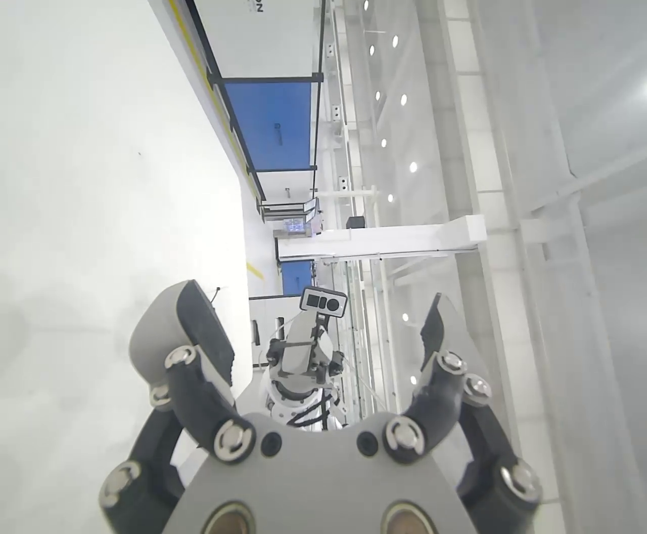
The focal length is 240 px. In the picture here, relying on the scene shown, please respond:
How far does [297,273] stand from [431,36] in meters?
4.062

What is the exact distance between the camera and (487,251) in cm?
251.9

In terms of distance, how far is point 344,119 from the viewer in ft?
15.025

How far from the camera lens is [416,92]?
3519 mm

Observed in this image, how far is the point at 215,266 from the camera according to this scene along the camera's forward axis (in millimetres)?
452

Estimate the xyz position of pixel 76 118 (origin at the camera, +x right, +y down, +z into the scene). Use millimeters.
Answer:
(-188, -126, 169)

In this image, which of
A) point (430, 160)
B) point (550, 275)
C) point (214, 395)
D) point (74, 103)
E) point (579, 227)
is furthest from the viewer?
point (430, 160)

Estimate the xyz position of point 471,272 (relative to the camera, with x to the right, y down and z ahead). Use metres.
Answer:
(1.995, -0.110, 2.989)

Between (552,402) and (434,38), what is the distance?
4.812 m

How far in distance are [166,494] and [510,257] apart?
3.250m

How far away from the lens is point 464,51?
2692 mm

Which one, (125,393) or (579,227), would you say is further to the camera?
(579,227)

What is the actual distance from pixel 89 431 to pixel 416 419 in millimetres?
236

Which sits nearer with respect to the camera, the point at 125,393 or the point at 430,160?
the point at 125,393

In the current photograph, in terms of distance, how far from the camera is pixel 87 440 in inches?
6.38

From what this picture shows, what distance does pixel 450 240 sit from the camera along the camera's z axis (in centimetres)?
280.7

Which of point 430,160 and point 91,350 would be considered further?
point 430,160

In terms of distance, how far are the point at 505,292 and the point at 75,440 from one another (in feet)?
10.385

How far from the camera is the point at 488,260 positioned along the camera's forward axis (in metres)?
2.513

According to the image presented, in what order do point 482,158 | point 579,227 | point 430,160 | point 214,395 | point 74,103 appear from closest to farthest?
1. point 214,395
2. point 74,103
3. point 579,227
4. point 482,158
5. point 430,160

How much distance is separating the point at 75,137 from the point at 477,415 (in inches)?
11.84

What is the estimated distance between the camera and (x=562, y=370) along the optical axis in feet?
7.046

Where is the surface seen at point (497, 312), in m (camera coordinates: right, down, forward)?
(1.913, 0.330, 2.450)
